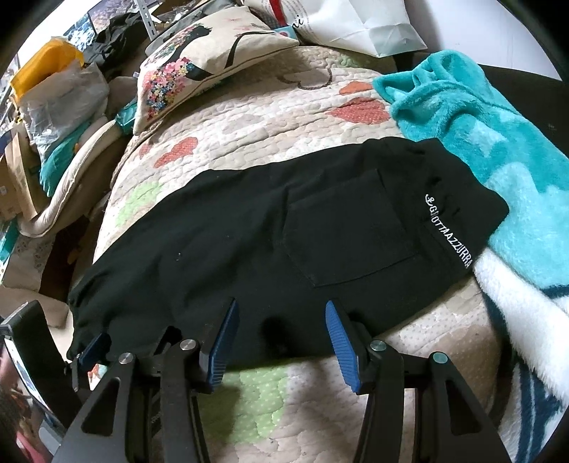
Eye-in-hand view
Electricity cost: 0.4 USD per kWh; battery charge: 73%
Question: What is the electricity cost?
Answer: The electricity cost is 0.4 USD per kWh.

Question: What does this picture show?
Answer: A folded black garment lies on a pale patterned quilt, with a cushion, a turquoise towel and bags around it and two dark gripper fingers in front.

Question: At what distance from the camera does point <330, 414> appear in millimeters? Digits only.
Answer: 112

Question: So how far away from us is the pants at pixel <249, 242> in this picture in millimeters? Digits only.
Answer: 183

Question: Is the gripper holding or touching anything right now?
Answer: The gripper's fingers are open and it isn't holding anything.

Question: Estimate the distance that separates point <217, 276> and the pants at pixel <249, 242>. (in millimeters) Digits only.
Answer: 39

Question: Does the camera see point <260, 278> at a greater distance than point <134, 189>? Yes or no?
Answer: no

